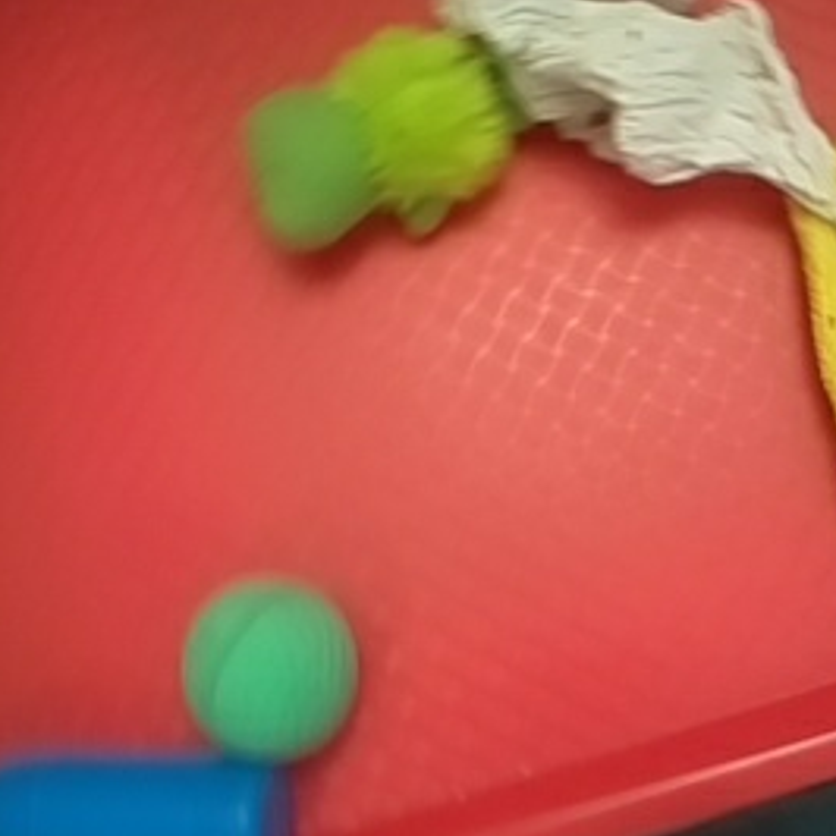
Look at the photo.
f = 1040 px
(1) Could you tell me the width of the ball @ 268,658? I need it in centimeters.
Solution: 3.8
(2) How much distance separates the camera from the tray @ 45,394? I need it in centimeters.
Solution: 27.1
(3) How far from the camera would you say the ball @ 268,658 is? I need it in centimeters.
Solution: 22.7
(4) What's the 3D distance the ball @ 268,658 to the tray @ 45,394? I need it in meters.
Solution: 0.103
